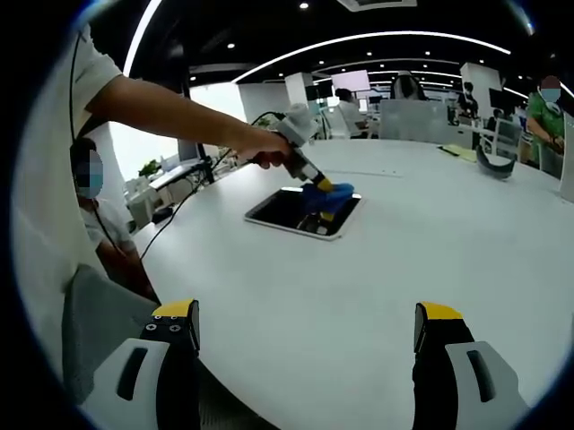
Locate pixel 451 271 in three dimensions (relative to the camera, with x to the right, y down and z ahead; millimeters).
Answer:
(203, 70, 180)

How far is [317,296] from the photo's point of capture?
0.697 feet

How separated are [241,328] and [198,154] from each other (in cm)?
83.4

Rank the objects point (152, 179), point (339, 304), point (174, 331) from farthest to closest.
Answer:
point (152, 179) → point (339, 304) → point (174, 331)

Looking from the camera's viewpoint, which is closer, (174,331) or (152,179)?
(174,331)

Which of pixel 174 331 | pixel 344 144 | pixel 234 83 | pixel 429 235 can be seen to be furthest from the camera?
pixel 234 83

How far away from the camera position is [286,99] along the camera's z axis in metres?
5.643

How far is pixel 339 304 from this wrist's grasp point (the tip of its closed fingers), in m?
0.088

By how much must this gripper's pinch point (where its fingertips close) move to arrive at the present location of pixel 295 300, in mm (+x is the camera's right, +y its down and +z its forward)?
(-14, 43, 85)

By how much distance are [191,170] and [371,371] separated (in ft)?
2.995

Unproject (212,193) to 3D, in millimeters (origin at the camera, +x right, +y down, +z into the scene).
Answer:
(-327, -94, 667)

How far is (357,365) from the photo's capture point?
5.08 inches

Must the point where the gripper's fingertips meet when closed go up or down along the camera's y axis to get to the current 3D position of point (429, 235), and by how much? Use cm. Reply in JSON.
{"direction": "up", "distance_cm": 2.9}

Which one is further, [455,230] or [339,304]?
[455,230]

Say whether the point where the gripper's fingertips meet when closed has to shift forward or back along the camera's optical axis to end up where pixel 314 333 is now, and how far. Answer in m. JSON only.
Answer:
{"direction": "forward", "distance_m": 0.042}

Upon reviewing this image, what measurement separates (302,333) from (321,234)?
170 mm

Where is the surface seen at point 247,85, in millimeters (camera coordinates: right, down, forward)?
(-1506, -4043, 4552)

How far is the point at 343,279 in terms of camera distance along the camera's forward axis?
0.225m

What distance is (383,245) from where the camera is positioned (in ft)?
0.855

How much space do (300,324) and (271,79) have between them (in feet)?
22.412

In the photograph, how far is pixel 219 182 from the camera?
31.10 inches

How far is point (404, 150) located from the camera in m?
0.698

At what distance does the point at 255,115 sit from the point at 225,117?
5.647 meters

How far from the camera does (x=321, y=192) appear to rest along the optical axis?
386 mm

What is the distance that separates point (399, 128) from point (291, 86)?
561.9 cm

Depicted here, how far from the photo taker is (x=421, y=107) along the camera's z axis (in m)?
0.788

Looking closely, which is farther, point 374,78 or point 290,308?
point 374,78
